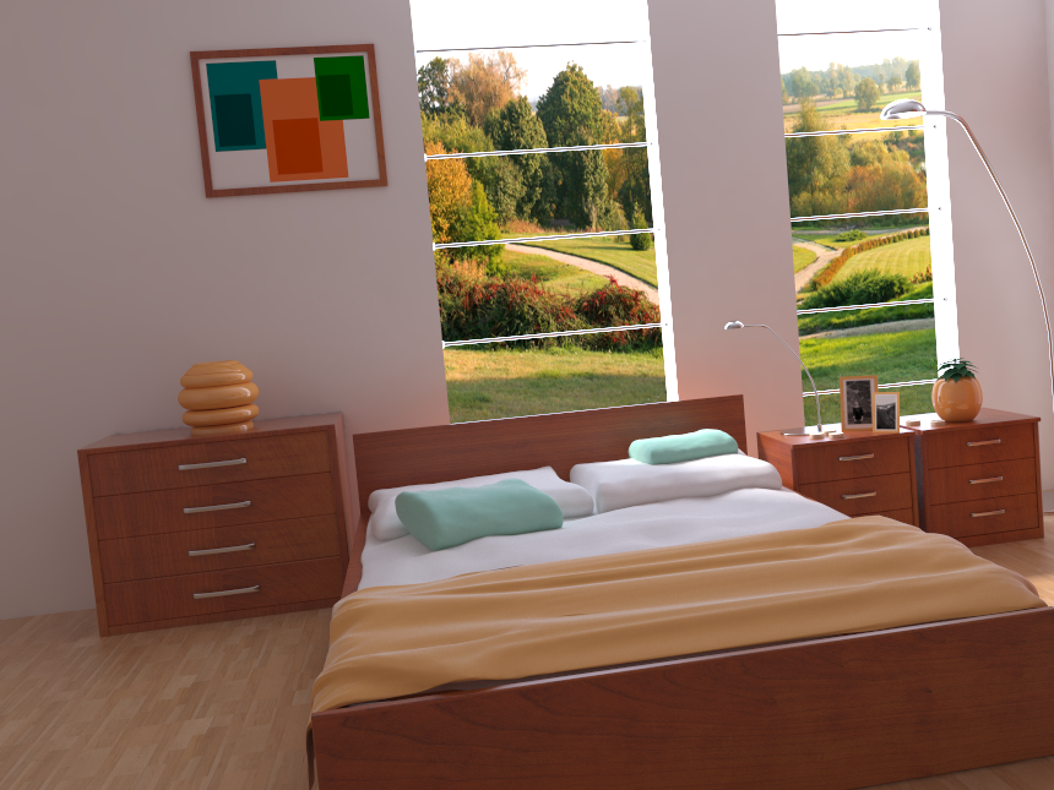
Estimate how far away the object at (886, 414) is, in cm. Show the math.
Edges: (886, 392), (887, 432)
Actual size ≈ 13.6 cm
Size in pixels = √((887 − 886)² + (432 − 392)²) = 40 px
Focal length ≈ 1090 px
Distance from the camera = focal length × actual size ÷ size in pixels = 1090 × 13.6 ÷ 40 = 370.6 cm
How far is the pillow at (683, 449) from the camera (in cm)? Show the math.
Edges: (629, 456), (734, 439)
Actual size ≈ 37.0 cm
Size in pixels = √((734 − 629)² + (456 − 439)²) = 106 px
Distance from the camera = focal length × actual size ÷ size in pixels = 1090 × 37.0 ÷ 106 = 380.5 cm
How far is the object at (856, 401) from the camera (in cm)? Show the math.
Edges: (858, 376), (860, 430)
Actual size ≈ 19.0 cm
Size in pixels = √((860 − 858)² + (430 − 376)²) = 54 px
Distance from the camera = focal length × actual size ÷ size in pixels = 1090 × 19.0 ÷ 54 = 383.5 cm
